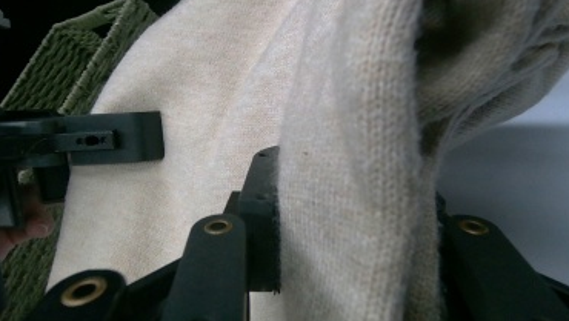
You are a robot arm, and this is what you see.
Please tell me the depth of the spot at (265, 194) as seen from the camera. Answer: Close to 3.1in.
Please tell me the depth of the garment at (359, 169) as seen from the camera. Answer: Close to 2.2in.
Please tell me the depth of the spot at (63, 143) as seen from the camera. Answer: Close to 6.0in.
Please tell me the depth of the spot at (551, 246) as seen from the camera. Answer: Close to 6.3in.
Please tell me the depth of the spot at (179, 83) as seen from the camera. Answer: Close to 6.4in.
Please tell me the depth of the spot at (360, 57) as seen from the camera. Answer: Close to 2.1in.
